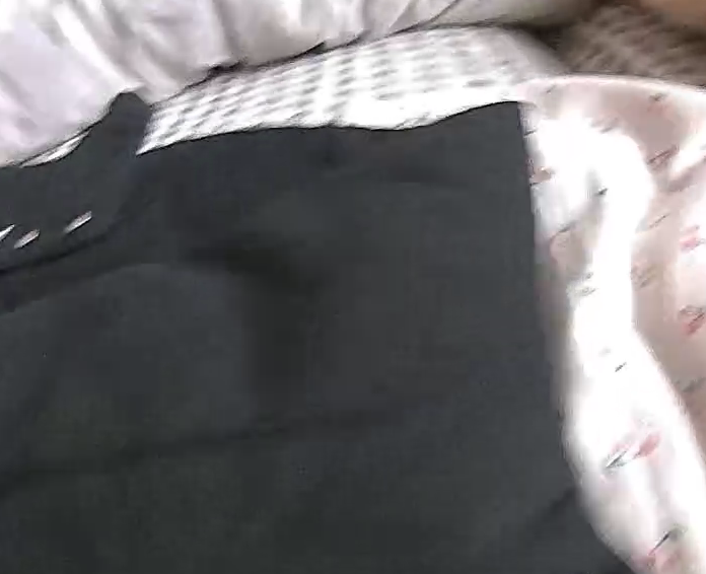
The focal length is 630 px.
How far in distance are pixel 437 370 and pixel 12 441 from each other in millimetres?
152

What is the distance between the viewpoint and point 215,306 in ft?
0.731

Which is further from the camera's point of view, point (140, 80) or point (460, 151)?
point (140, 80)

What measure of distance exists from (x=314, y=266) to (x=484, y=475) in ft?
0.326

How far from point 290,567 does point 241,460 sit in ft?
0.123

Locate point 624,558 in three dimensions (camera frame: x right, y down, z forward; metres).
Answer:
(0.077, 0.074, 0.152)

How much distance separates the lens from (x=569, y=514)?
15.7cm

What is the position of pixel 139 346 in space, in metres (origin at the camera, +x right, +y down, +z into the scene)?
(-0.076, 0.019, 0.214)

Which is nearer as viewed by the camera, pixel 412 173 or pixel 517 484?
pixel 517 484

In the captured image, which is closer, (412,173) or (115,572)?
(115,572)

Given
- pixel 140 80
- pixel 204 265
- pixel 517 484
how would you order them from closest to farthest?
pixel 517 484 < pixel 204 265 < pixel 140 80

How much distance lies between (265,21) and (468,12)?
0.195m

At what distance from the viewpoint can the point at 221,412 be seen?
0.190m

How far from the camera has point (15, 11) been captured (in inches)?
19.20

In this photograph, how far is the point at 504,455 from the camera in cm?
16.2

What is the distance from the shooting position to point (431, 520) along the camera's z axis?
0.507 feet

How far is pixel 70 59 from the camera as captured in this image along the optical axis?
1.787 ft

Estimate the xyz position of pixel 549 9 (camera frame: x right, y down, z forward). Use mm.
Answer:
(187, -283, 556)

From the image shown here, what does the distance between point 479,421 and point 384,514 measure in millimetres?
37

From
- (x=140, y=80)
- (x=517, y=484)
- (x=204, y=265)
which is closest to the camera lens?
(x=517, y=484)

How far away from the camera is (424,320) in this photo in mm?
197

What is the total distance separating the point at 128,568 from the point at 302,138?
0.663 ft

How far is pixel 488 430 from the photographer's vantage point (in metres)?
0.167
